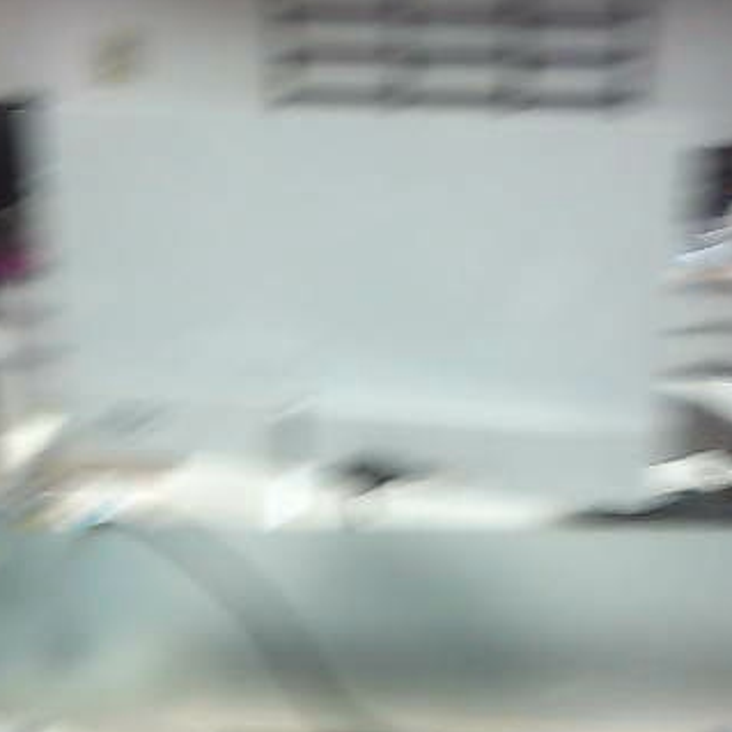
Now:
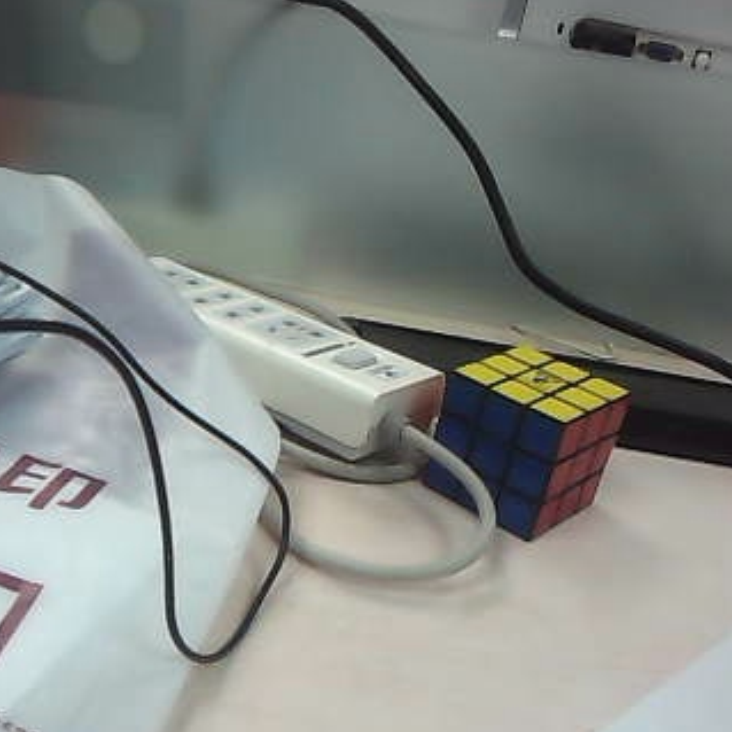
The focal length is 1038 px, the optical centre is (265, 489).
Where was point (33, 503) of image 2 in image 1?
out of view
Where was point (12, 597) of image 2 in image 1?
out of view
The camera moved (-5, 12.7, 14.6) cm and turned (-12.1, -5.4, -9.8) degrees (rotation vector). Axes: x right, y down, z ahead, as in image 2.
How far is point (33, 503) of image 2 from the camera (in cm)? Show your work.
Match in image 1: out of view, so can't triangulate
Depth by eye ~ 35.5 cm
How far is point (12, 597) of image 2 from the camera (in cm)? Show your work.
Match in image 1: out of view, so can't triangulate
Depth by eye ~ 31.5 cm
